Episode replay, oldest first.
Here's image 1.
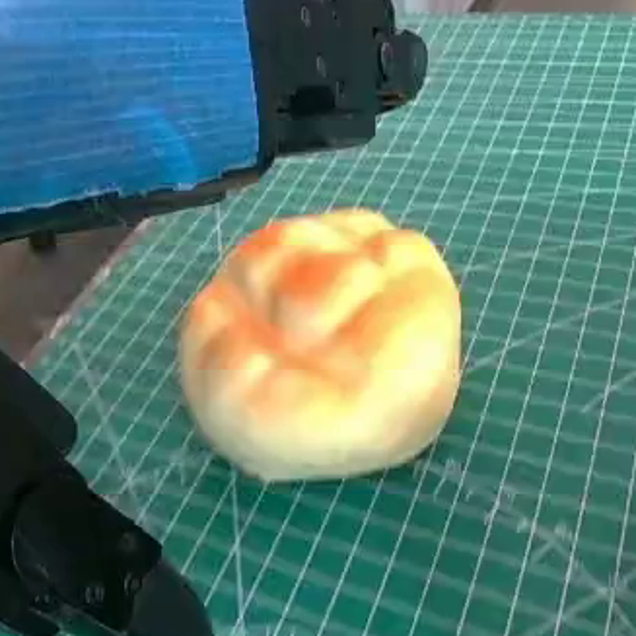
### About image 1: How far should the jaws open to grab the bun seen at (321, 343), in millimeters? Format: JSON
{"estimate_mm": 75}

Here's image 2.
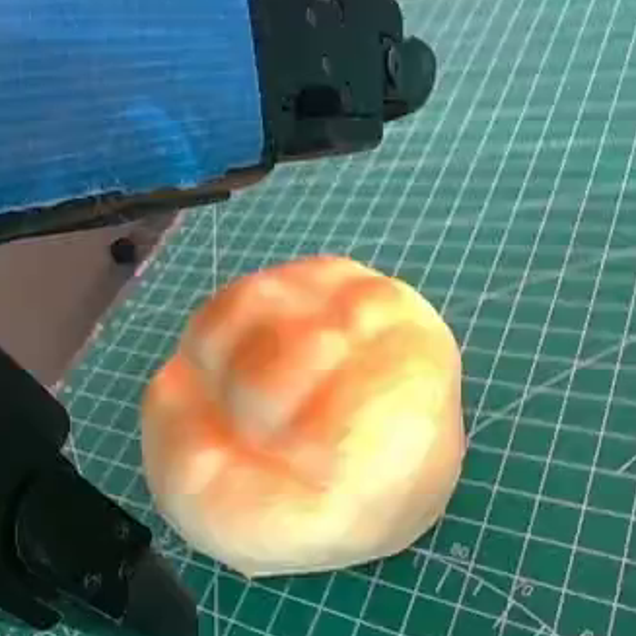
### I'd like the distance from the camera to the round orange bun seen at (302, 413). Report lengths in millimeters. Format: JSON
{"estimate_mm": 159}

